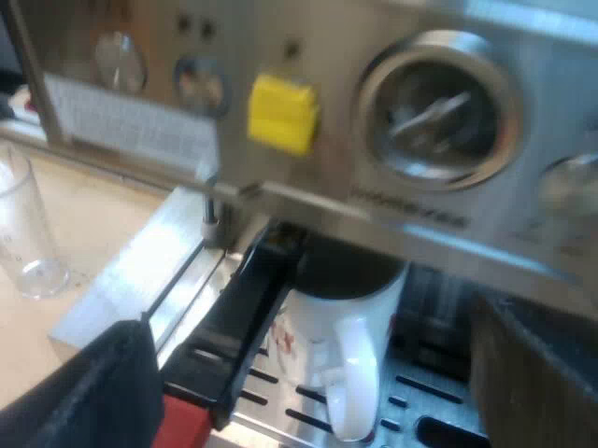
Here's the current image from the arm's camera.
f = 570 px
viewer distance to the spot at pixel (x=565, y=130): 144 mm
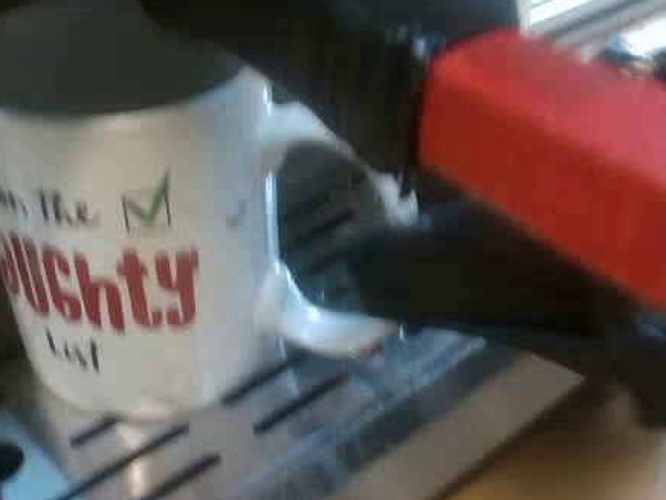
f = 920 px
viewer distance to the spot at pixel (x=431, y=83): 128 mm
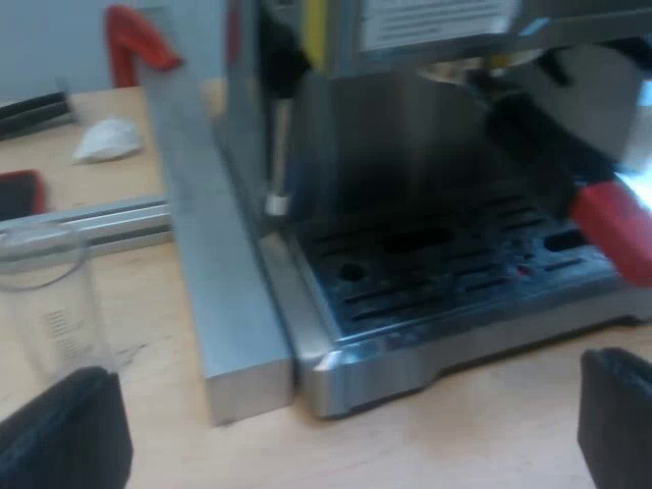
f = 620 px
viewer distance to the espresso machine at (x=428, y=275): 408 mm
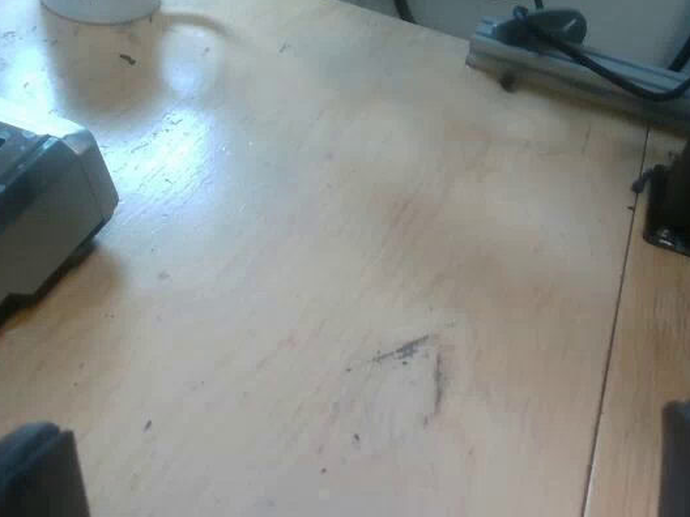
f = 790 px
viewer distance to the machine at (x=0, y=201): 318 mm
